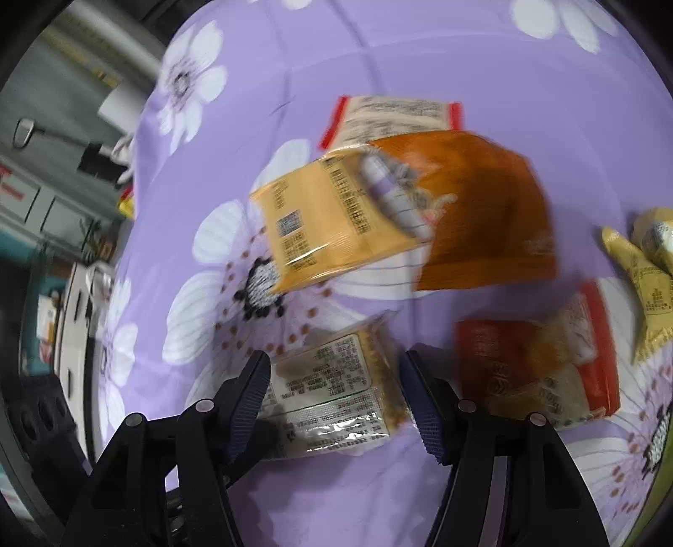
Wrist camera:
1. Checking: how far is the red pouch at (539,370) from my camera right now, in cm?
7.7cm
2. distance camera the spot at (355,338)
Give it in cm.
12.3cm
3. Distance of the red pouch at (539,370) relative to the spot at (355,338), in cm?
8.6cm
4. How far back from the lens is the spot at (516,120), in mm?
122mm
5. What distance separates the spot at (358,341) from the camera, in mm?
122mm
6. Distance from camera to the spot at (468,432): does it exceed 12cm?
no
